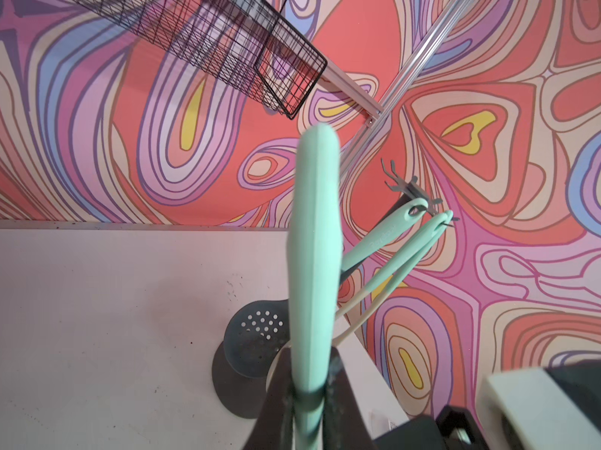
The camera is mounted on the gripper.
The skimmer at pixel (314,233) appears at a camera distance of 5.6 cm.
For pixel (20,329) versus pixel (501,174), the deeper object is pixel (501,174).
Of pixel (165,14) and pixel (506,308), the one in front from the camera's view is pixel (165,14).
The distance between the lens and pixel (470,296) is 57.3 cm.
